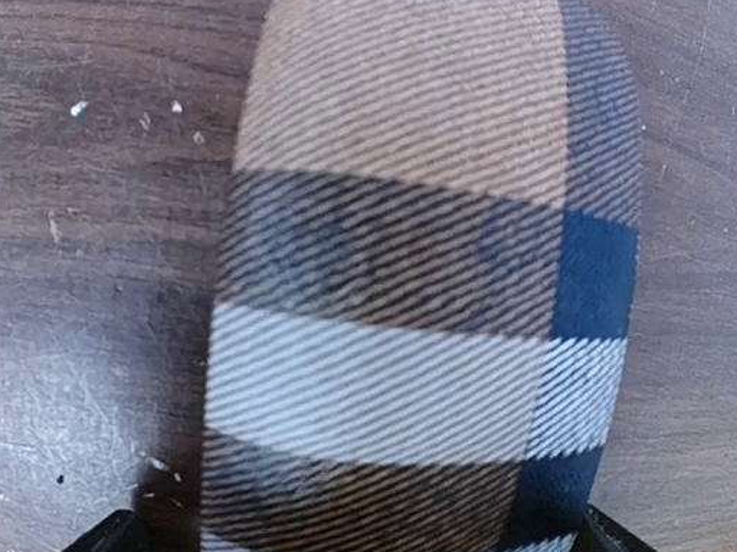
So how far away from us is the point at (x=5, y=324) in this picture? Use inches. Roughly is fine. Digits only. 3
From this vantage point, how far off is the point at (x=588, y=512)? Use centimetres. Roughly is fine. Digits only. 9
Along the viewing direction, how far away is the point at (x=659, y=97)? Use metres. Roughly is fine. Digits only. 0.10
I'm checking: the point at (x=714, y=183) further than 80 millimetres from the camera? Yes
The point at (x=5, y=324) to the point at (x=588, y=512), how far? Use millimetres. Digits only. 129
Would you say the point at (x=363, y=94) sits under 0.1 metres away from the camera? Yes
